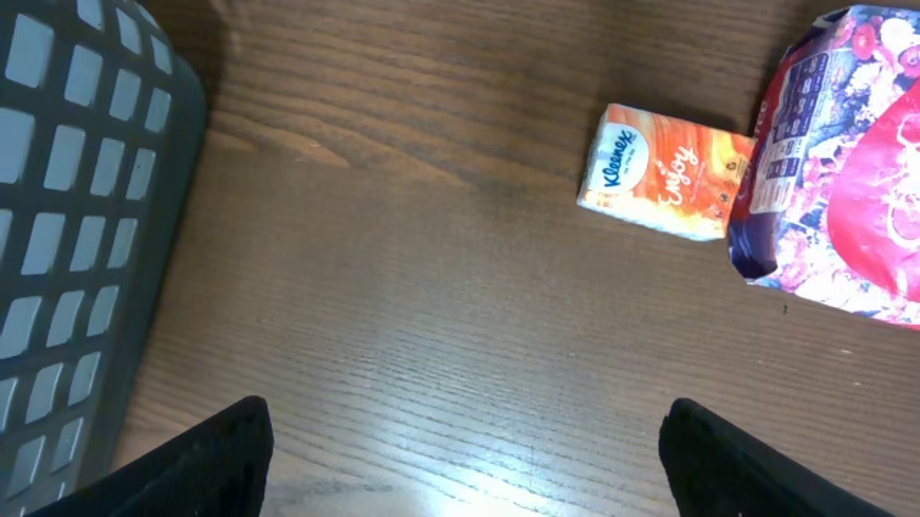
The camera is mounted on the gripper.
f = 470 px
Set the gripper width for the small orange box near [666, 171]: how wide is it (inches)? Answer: 2.9
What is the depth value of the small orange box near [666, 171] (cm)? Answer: 23.0
